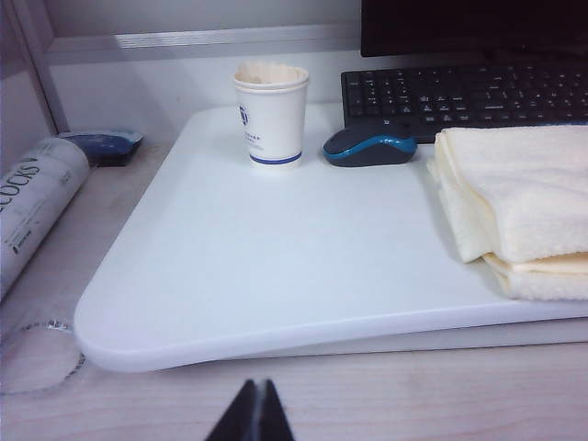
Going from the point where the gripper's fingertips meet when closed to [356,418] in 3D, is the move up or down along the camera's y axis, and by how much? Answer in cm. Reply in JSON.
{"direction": "down", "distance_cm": 8.5}

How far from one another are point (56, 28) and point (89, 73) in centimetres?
7.1

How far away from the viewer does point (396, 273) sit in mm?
294

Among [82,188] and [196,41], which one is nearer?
[82,188]

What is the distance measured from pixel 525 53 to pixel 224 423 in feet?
2.131

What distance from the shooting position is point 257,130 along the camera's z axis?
414 millimetres

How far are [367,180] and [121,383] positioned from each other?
273 mm

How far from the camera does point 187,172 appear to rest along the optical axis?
1.460ft

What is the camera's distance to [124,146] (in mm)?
623

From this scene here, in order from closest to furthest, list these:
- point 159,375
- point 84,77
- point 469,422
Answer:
1. point 469,422
2. point 159,375
3. point 84,77

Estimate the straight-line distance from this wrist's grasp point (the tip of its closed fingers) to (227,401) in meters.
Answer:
0.203

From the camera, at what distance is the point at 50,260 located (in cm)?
41.5

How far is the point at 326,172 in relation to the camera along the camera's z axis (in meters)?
0.433

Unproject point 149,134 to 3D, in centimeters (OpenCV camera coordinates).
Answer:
(-25.1, -14.4, 69.0)

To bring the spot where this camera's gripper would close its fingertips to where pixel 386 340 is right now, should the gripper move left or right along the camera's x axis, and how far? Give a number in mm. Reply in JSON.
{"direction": "right", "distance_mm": 67}

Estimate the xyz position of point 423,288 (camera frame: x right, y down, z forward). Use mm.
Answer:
(82, 45, 281)

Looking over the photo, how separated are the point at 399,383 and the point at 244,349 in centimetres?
10.8

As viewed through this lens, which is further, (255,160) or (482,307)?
(255,160)

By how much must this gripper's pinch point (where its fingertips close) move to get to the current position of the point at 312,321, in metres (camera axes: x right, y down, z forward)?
(0.016, 0.025, 0.167)

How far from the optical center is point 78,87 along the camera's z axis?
65.0 centimetres

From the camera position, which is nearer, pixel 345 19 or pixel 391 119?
pixel 391 119

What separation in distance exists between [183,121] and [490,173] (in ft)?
1.619

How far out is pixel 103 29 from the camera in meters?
0.609

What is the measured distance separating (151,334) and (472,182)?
26.4 cm

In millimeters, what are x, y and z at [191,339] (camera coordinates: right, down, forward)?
(-67, 71, 253)

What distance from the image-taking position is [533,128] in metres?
0.392

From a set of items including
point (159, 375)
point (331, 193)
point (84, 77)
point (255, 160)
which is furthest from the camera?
point (84, 77)
